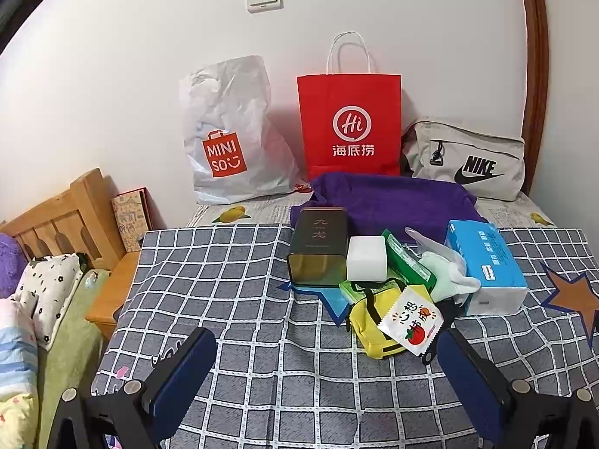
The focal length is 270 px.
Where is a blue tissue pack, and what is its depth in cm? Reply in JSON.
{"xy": [478, 241], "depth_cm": 34.4}
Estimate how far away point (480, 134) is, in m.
0.53
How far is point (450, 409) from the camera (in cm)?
22.0
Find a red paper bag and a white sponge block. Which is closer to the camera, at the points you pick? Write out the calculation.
Red paper bag: at (349, 113), depth ≈ 52.2 cm
White sponge block: at (366, 257), depth ≈ 32.3 cm
Compare the depths: 32.3 < 52.2
Answer: white sponge block
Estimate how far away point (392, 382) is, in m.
0.26
